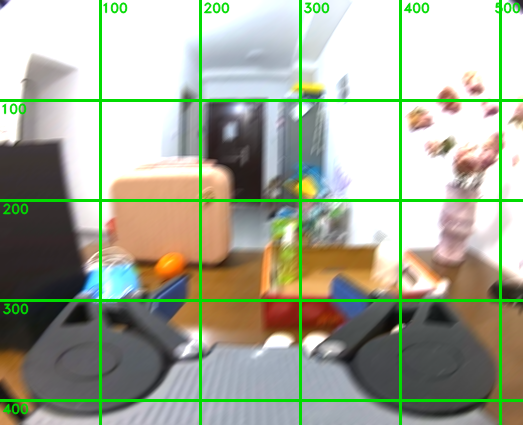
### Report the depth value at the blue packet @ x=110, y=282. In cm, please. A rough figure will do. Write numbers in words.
Thirty-five centimetres

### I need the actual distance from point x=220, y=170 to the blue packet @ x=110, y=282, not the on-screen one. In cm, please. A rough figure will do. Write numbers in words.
Thirty-seven centimetres

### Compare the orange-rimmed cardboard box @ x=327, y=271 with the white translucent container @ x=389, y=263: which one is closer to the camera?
The white translucent container

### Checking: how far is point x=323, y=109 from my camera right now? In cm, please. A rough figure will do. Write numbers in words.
Two hundred eighty-five centimetres

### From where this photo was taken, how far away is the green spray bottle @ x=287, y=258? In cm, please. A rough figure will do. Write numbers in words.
Fifty-two centimetres

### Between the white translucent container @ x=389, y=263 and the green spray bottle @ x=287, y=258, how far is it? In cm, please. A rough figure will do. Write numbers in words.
Twenty-three centimetres

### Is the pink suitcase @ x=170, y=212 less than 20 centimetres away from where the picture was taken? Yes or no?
No

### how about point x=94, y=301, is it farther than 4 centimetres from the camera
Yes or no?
Yes

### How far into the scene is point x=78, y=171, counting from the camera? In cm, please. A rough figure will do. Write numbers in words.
Two hundred fifty-four centimetres

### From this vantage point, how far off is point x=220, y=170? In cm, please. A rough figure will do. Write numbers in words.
Fifty-nine centimetres

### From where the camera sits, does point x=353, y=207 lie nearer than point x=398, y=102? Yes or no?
No

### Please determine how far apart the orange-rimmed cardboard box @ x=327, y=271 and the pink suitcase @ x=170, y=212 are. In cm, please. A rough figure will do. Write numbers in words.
Forty centimetres

